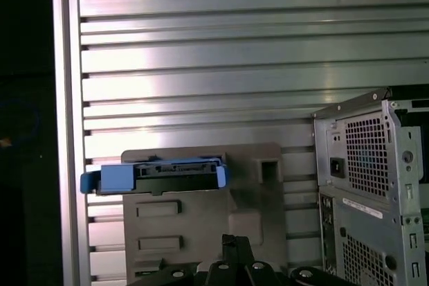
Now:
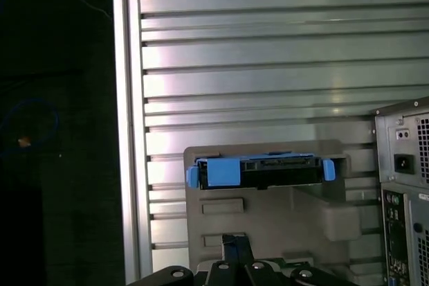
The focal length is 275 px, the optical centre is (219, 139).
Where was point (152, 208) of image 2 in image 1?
[91, 211]
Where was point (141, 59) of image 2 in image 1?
[80, 62]
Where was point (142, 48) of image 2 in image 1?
[81, 51]
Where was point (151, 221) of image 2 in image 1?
[90, 225]
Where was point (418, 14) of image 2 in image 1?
[359, 17]
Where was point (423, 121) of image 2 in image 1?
[349, 125]
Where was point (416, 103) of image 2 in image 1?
[339, 107]
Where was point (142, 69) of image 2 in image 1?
[82, 73]
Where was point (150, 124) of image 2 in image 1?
[89, 127]
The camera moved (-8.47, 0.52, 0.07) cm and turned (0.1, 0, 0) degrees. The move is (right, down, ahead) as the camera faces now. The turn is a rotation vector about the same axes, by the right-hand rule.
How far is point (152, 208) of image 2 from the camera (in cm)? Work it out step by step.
Match in image 1: (91, 211)
Lens distortion: small
Without the rotation = (91, 211) rotated by (-0.1, 0, 0) degrees = (91, 212)
Shift in x = 91 - 152 = -61 px
Pixels from centre = 91 - 219 = -128 px
Depth = (focal length * move right - pixels from centre * move ahead) / shift = (275 * (-8.47) - (-128) * 0.07) / (-61) = (-2329.25 - (-8.96)) / (-61) = -2320.29 / (-61) = 38.0 cm
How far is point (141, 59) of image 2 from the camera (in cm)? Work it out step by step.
Match in image 1: (80, 62)
Lens distortion: small
Without the rotation = (80, 62) rotated by (-0.1, 0, 0) degrees = (80, 63)
Shift in x = 80 - 141 = -61 px
Pixels from centre = 80 - 219 = -139 px
Depth = (focal length * move right - pixels from centre * move ahead) / shift = (275 * (-8.47) - (-139) * 0.07) / (-61) = (-2329.25 - (-9.73)) / (-61) = -2319.52 / (-61) = 38.0 cm
